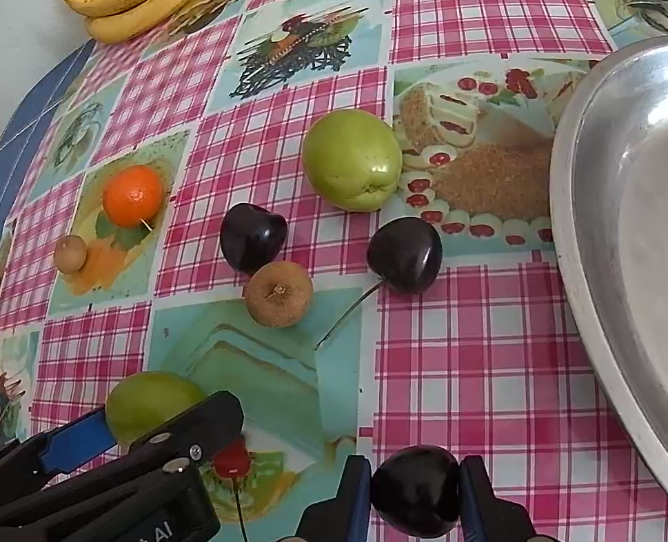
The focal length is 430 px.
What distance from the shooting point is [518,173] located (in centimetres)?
16.0

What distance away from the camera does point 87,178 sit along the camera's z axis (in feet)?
0.958

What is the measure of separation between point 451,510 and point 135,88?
1.268 feet

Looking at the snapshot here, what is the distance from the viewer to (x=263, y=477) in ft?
0.486

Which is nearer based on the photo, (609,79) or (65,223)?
(609,79)

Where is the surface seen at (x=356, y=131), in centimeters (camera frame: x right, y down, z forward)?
(0.7, -5.3, 15.4)

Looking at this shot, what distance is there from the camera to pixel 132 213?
21.5 cm

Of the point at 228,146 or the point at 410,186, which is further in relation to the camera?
the point at 228,146

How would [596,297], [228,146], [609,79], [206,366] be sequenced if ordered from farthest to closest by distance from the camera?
[228,146] → [206,366] → [609,79] → [596,297]

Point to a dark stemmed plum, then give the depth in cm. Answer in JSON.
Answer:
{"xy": [404, 253], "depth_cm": 14.3}

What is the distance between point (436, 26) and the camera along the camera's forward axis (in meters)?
0.216

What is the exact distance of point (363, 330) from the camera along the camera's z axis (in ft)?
0.515

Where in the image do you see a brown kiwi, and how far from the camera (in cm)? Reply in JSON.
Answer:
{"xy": [278, 293], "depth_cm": 15.0}

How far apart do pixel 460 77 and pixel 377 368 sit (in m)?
0.147

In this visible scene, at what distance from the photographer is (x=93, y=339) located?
219 millimetres

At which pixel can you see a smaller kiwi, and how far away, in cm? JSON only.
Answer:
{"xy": [69, 251], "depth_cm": 23.6}

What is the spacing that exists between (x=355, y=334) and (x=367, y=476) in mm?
62

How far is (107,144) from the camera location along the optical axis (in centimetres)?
30.1

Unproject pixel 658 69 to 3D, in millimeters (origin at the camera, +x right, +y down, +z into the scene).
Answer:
(131, -99, 130)

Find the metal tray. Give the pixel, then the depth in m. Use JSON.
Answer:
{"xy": [652, 369], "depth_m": 0.110}

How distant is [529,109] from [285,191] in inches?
4.68
